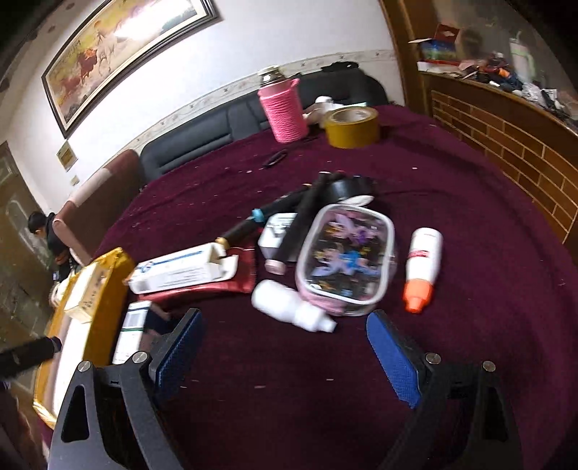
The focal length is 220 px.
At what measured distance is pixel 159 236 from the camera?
1.165 ft

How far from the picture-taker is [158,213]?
43.6cm

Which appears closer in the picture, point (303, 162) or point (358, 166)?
point (358, 166)

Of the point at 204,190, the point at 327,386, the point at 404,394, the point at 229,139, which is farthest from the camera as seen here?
the point at 229,139

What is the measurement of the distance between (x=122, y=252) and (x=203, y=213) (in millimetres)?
157

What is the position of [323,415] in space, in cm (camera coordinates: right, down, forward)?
(2.5, 11.1, 11.5)

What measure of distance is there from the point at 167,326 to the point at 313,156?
354 mm

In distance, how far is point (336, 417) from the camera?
112 millimetres

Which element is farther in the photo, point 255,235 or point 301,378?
point 255,235

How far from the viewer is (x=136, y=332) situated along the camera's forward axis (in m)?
0.169

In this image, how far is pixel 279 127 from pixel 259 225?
0.309 meters

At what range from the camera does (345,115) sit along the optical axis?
0.378 m

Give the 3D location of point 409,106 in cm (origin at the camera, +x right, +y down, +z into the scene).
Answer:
(86.9, -99.8, 112.8)

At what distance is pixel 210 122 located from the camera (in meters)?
1.252

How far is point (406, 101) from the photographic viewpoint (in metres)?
1.114

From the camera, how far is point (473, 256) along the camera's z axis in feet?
0.495

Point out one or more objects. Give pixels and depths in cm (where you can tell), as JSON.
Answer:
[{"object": "framed painting", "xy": [119, 51]}, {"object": "brick-patterned wooden counter", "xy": [506, 137]}, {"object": "orange cap", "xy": [418, 290], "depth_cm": 13.8}, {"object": "pink-sleeved flask", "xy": [284, 110], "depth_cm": 40.3}, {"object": "yellow tape roll", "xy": [352, 127], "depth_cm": 32.8}, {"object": "dark maroon tablecloth", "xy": [470, 203], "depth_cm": 19.0}]
